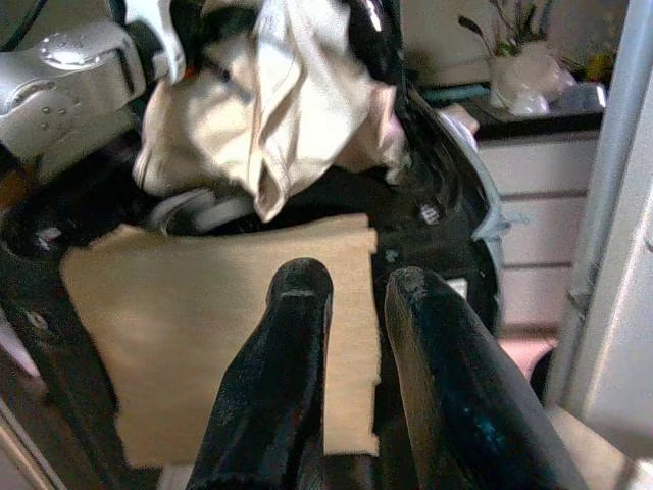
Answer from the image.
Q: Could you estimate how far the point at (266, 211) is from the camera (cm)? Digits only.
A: 42.8
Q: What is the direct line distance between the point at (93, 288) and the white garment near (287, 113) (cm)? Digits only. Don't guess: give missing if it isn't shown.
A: 27.6
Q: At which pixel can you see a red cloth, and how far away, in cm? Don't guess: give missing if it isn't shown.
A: missing
